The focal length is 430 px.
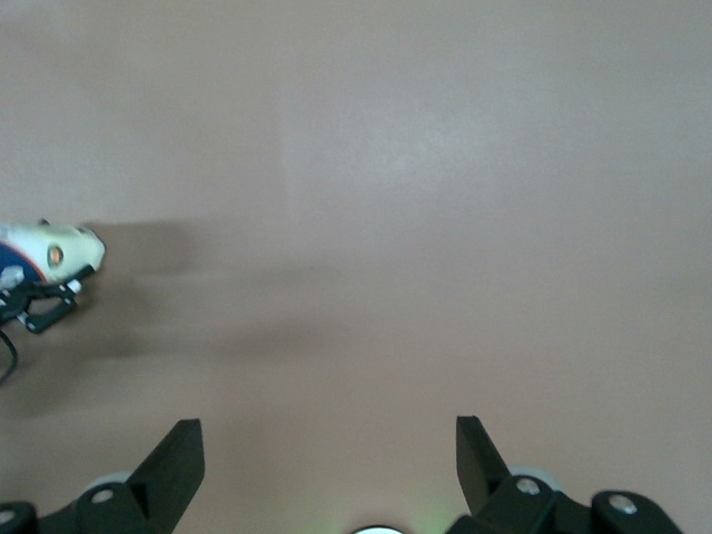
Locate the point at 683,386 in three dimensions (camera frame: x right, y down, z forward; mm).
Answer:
(531, 192, 696)

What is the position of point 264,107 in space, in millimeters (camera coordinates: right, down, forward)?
(-133, -227, 605)

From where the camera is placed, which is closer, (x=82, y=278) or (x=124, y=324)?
(x=82, y=278)

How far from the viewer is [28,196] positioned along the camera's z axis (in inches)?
24.13

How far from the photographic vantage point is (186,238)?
631 millimetres

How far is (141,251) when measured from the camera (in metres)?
0.632

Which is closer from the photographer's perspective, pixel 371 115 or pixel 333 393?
pixel 371 115

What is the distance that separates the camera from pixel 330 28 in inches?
23.24

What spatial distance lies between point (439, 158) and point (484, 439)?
1.787ft

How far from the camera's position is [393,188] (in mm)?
630

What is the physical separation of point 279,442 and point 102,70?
60.6 cm

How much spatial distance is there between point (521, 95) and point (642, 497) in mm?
621

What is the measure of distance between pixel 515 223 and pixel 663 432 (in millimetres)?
440

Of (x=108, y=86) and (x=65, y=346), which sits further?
(x=65, y=346)

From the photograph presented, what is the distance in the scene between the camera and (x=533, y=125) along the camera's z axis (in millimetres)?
621

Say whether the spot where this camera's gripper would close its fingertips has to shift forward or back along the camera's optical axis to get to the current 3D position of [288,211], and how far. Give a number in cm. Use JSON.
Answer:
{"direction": "forward", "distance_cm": 46.6}

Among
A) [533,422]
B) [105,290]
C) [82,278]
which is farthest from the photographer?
[533,422]

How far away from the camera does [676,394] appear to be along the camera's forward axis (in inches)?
27.46

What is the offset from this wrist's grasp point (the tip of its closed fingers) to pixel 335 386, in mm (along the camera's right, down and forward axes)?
(-25, 126, 513)

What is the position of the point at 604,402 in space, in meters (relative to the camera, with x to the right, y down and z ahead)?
(0.401, 0.218, 0.696)

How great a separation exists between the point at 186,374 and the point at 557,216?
2.023ft

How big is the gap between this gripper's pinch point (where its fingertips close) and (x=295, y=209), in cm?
49.5

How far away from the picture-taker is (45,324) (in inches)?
21.92

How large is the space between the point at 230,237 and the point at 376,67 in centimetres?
32.0

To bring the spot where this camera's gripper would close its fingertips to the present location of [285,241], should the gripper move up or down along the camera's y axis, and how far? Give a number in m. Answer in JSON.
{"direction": "up", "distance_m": 0.099}

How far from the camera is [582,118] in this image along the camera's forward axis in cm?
62.2

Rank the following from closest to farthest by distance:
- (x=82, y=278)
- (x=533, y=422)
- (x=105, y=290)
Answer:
1. (x=82, y=278)
2. (x=105, y=290)
3. (x=533, y=422)
